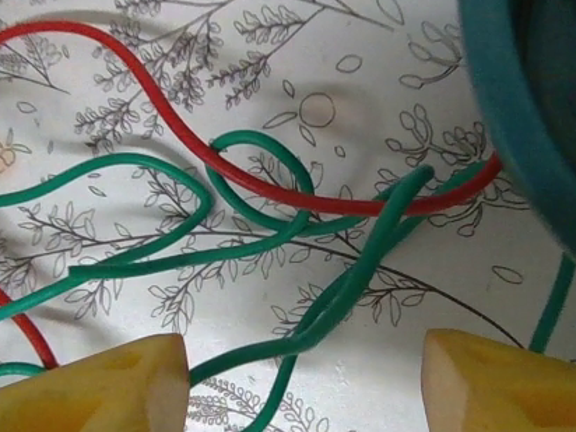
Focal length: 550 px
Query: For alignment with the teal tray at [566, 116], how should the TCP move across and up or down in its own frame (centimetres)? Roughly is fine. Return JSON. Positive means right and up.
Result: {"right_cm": 6, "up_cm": 3}
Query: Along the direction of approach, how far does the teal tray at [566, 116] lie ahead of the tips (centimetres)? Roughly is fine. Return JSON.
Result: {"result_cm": 4}
